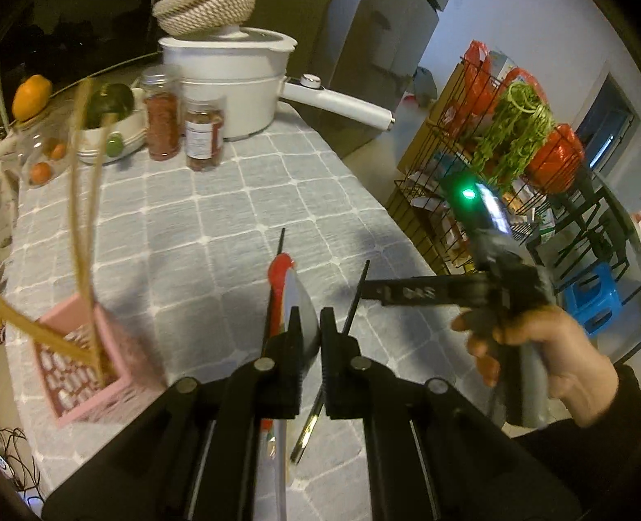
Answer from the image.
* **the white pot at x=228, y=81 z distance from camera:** 270 mm
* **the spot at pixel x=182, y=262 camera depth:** 247 mm
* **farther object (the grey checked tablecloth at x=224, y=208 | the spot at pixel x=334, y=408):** the grey checked tablecloth at x=224, y=208
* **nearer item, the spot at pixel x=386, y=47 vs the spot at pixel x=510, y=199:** the spot at pixel x=510, y=199
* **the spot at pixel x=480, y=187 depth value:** 151 mm
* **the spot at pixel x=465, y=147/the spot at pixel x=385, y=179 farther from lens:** the spot at pixel x=385, y=179
